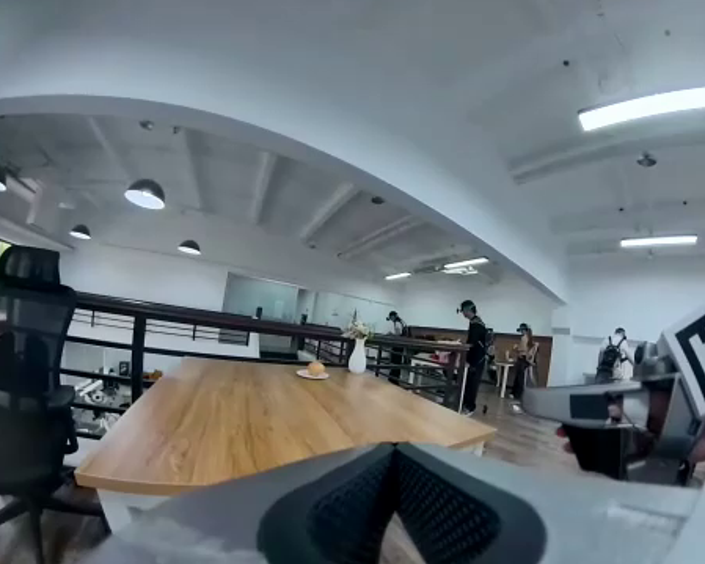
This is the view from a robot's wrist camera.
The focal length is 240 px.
Using depth, how far is the spot at pixel (295, 167) from the spot at pixel (372, 239)? Roughly is fine. 2.5 m
Please report the distance between the lens and the spot at pixel (264, 146). Roughly is fine. 1.6 m
Which is nearer in depth, the spot at pixel (440, 175) or the spot at pixel (372, 239)? the spot at pixel (440, 175)
Depth of the spot at pixel (258, 457) from the viewer? Roughly is fine. 0.4 m
distance camera the spot at pixel (295, 167)
Roughly is fine. 4.3 m
Range to the spot at pixel (485, 153)? Roughly is fine. 2.8 m
How distant is the spot at pixel (258, 457) from the spot at pixel (264, 146)? Roughly is fine. 1.9 m
Quick one: depth of the spot at pixel (310, 448)? Roughly is fine. 0.5 m
